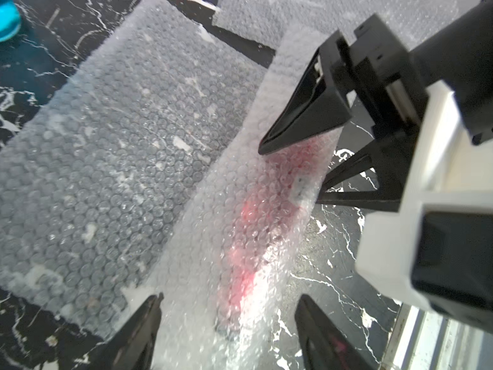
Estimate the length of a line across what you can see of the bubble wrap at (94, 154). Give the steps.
Actual size ≈ 16.0 cm
Edges: (34, 117), (182, 209)
Size in the image = √((182 - 34)² + (209 - 117)²) = 174 px
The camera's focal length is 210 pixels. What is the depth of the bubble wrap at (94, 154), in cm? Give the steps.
Distance from the camera = focal length · actual size / size in the image = 210 · 16.0 / 174 = 19.3 cm
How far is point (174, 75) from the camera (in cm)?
24.3
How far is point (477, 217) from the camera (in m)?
0.069
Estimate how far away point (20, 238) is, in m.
0.175
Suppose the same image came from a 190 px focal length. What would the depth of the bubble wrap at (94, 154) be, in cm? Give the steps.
Distance from the camera = focal length · actual size / size in the image = 190 · 16.0 / 174 = 17.5 cm
